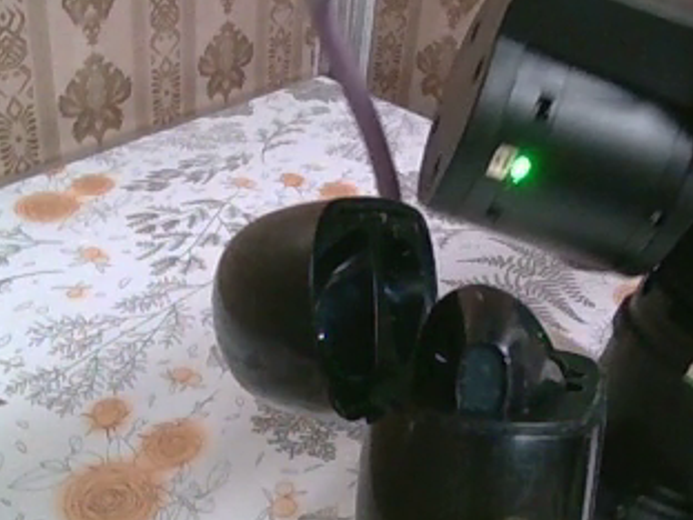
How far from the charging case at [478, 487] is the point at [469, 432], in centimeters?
About 0.5 centimeters.
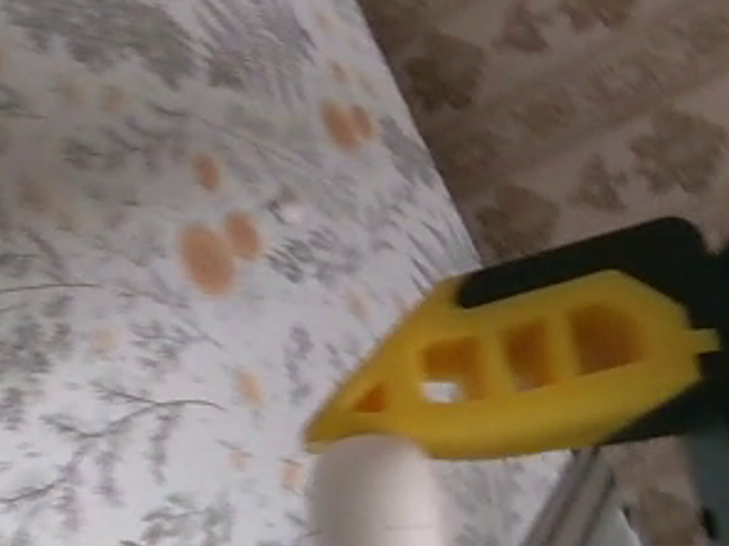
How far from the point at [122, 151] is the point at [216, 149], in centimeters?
About 8.1 centimeters.
